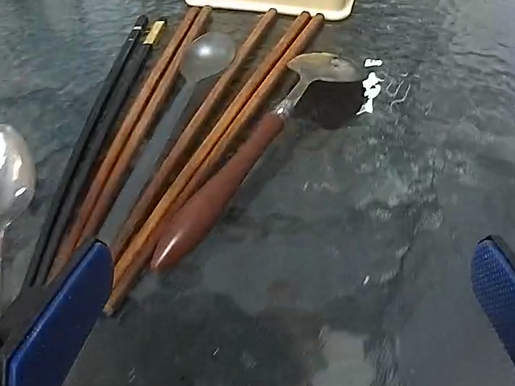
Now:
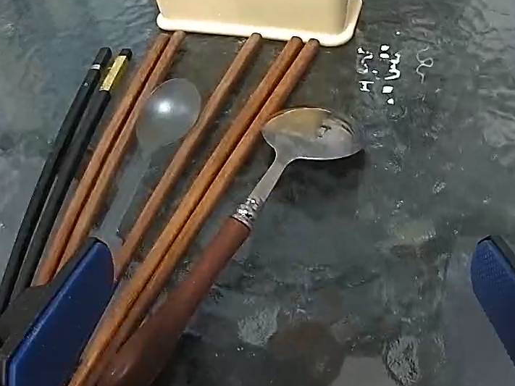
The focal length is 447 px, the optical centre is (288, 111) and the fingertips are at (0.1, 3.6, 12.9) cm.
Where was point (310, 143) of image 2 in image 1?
[326, 70]
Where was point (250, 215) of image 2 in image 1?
[284, 113]
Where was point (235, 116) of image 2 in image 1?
[262, 61]
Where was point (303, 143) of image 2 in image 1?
[320, 70]
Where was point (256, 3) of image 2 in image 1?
out of view
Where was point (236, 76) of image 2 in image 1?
[259, 35]
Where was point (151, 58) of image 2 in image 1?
[184, 25]
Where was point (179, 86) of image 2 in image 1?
[217, 36]
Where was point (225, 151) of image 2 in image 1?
[256, 81]
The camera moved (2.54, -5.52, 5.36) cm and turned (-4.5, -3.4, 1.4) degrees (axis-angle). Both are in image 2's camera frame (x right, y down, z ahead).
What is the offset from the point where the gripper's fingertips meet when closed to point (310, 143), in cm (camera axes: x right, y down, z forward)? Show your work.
Match in image 1: (326, 70)
Lens distortion: small
Corrected for the turn = (326, 70) rotated by (4.5, 3.4, -1.4) degrees = (352, 33)
Disparity in y = 33 - 143 = -110 px
Pixels from centre = 33 - 111 = -78 px
Depth = (focal length × move down - pixels from centre × move ahead) / disparity = (447 × (-5.52) - (-78) × 5.36) / (-110) = (-2467.44 - (-418.08)) / (-110) = -2049.36 / (-110) = 18.6 cm
Right of the camera = (x - centre x) × depth / focal length = (310 - 288) × 18.6 / 447 = 0.9 cm
Down from the camera = (y - centre y) × depth / focal length = (143 - 111) × 18.6 / 447 = 1.3 cm
Offset = (right, down, depth) - fingertips = (0.9, 1.3, 18.6) - (0.1, 3.6, 12.9) = (0.8, -2.3, 5.7) cm
If I closed now, would that point be between the fingertips? no
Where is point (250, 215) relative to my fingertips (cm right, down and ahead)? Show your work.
Match in image 1: (284, 113)
Lens distortion: small
Corrected for the turn = (284, 113) rotated by (4.5, 3.4, -1.4) degrees = (310, 78)
Disparity in y = 78 - 215 = -137 px
Pixels from centre = 78 - 111 = -33 px
Depth = (focal length × move down - pixels from centre × move ahead) / disparity = (447 × (-5.52) - (-33) × 5.36) / (-137) = (-2467.44 - (-176.88)) / (-137) = -2290.56 / (-137) = 16.7 cm
Right of the camera = (x - centre x) × depth / focal length = (250 - 288) × 16.7 / 447 = -1.4 cm
Down from the camera = (y - centre y) × depth / focal length = (215 - 111) × 16.7 / 447 = 3.9 cm
Offset = (right, down, depth) - fingertips = (-1.4, 3.9, 16.7) - (0.1, 3.6, 12.9) = (-1.5, 0.3, 3.8) cm
If I closed now, would that point be between the fingertips? no
